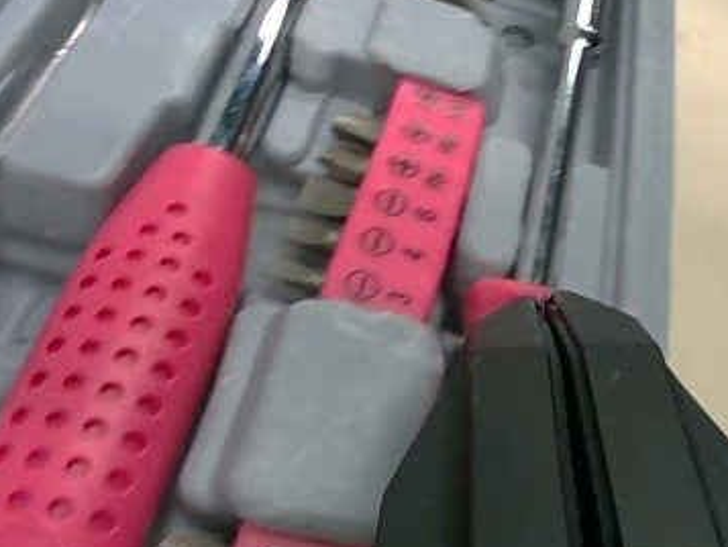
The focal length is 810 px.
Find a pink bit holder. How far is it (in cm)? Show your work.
Pixel: (394, 207)
Opposite edges: (360, 185), (459, 217)
Span in the image = sqrt((459 - 360)**2 + (217 - 185)**2) = 104 px
True span ~ 1.6 cm
Distance = focal length * true span / span in the image = 810 * 1.6 / 104 = 12.5 cm
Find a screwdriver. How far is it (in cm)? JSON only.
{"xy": [572, 84], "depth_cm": 14.8}
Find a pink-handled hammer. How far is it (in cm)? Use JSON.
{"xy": [78, 413], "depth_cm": 9.3}
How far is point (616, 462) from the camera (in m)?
0.063
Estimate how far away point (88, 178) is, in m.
0.116
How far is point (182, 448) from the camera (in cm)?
10.1
